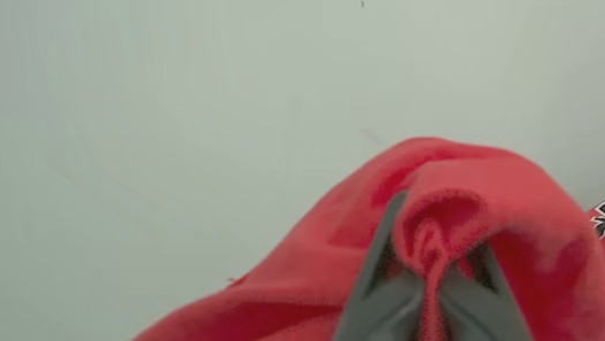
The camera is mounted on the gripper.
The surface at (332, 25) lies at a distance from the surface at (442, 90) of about 18.9 cm.
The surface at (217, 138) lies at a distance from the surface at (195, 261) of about 13.8 cm.
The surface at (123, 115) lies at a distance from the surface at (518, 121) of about 55.0 cm.
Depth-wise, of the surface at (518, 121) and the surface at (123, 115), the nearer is the surface at (123, 115).
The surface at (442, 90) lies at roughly 71.3 cm from the camera.
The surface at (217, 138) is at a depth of 59.3 cm.
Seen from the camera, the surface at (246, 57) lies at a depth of 57.8 cm.
